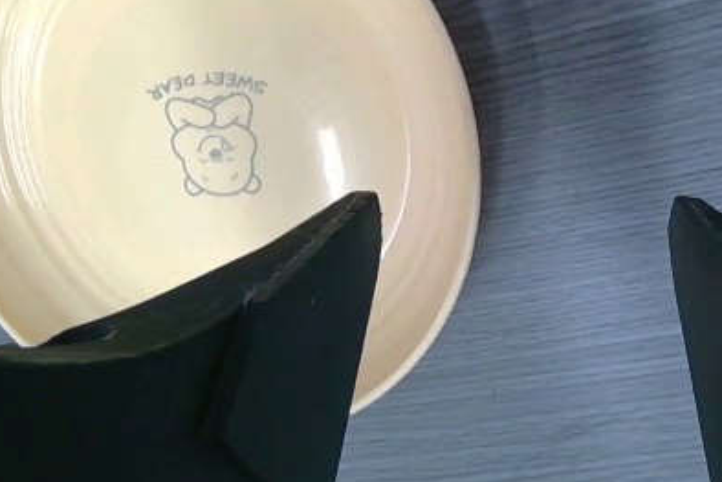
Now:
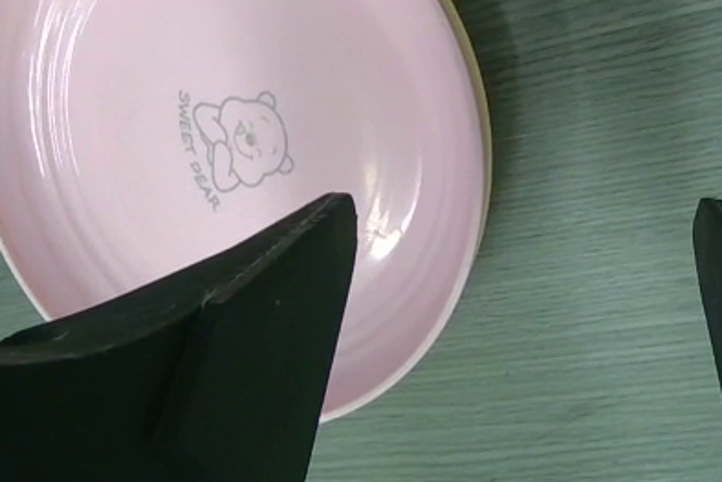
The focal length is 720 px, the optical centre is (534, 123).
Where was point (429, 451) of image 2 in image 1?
[413, 477]
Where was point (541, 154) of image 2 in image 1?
[525, 160]
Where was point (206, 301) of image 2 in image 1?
on the gripper
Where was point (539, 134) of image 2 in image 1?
[523, 138]
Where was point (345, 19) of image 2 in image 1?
[310, 19]
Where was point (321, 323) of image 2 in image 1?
on the gripper
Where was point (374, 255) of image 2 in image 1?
hidden
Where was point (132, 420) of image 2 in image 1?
on the gripper
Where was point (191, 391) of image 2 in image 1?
on the gripper
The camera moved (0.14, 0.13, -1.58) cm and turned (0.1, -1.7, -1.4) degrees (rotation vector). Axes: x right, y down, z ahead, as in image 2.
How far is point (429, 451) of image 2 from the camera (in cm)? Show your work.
Match in image 1: (413, 477)
Lens distortion: small
With the camera's turn undone = (413, 477) rotated by (-0.1, 1.7, 1.4) degrees = (426, 474)
Parallax in y = 474 − 451 = 23 px
Pixels from centre = 474 − 123 = 351 px
Depth = (focal length × move down − pixels from centre × move ahead) / parallax = (720 × 0.13 − 351 × (-1.58)) / 23 = (93.6 − (-554.58)) / 23 = 648.18 / 23 = 28.2 cm
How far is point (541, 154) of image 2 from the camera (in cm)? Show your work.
Match in image 1: (525, 160)
Lens distortion: small
With the camera's turn undone = (525, 160) rotated by (-0.1, 1.7, 1.4) degrees = (545, 161)
Parallax in y = 161 − 154 = 7 px, too small to triangulate
Estimated depth ≈ 24.8 cm
